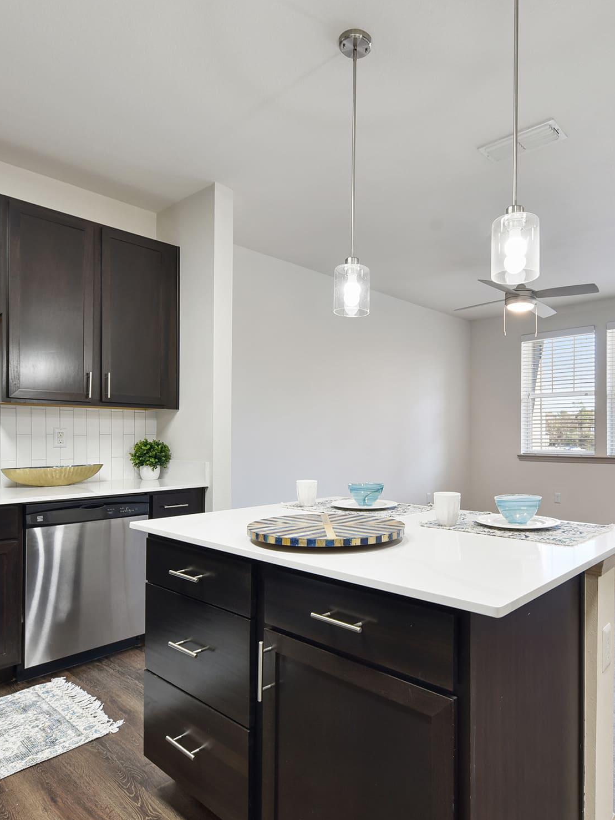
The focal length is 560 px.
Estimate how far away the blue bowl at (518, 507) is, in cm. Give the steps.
Edges: (495, 502), (541, 502)
Actual size ≈ 13.9 cm
Size in the image = 541 - 495 = 46 px
Depth = focal length · actual size / size in the image = 560 · 13.9 / 46 = 169.2 cm
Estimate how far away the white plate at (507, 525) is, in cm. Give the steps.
Edges: (475, 520), (558, 524)
Actual size ≈ 26.3 cm
Size in the image = √((558 - 475)² + (524 - 520)²) = 83 px
Depth = focal length · actual size / size in the image = 560 · 26.3 / 83 = 177.4 cm
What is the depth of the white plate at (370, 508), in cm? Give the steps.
Edges: (331, 504), (398, 506)
Actual size ≈ 24.7 cm
Size in the image = √((398 - 331)² + (506 - 504)²) = 67 px
Depth = focal length · actual size / size in the image = 560 · 24.7 / 67 = 206.4 cm
